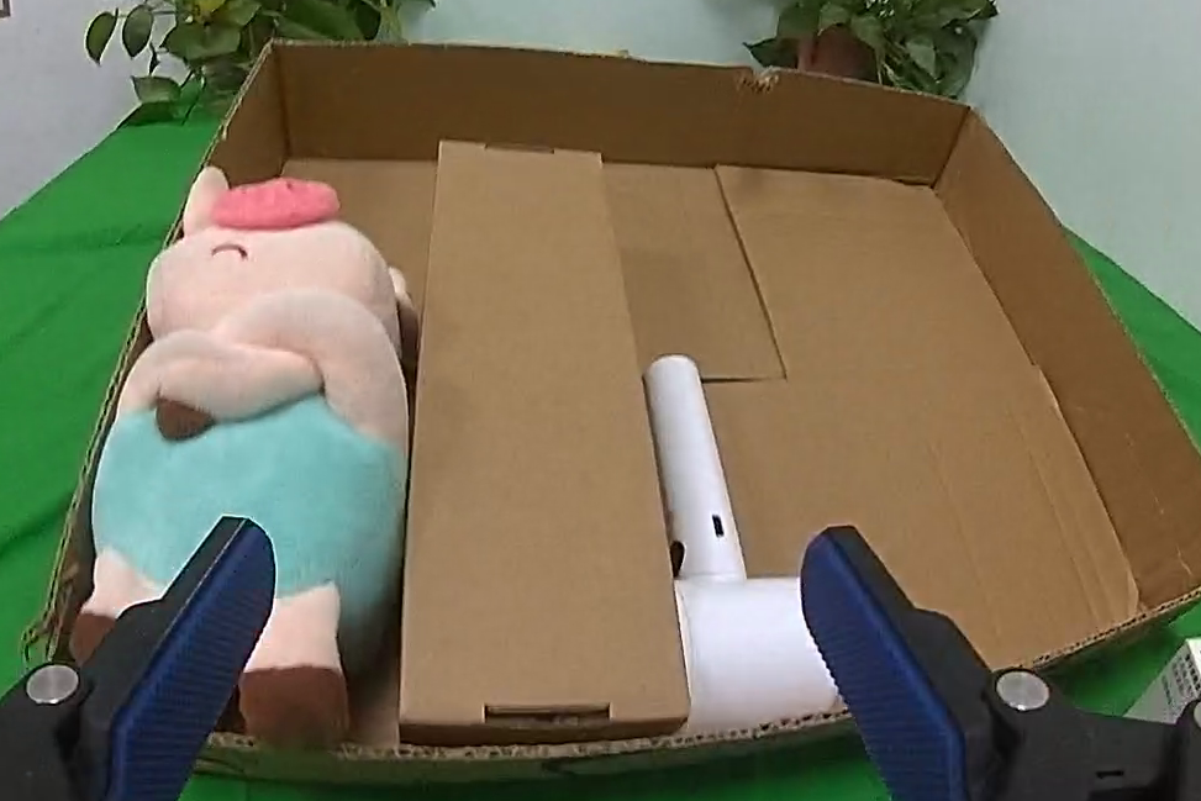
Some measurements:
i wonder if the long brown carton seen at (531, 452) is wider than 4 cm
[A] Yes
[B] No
A
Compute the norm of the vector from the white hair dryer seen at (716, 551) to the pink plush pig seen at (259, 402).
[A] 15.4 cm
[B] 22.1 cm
A
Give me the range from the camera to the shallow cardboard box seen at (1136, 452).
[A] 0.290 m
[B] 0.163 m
A
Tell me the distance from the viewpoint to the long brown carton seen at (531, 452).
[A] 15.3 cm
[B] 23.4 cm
B
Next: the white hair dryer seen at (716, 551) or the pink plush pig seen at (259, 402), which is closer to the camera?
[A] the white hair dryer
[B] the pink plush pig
B
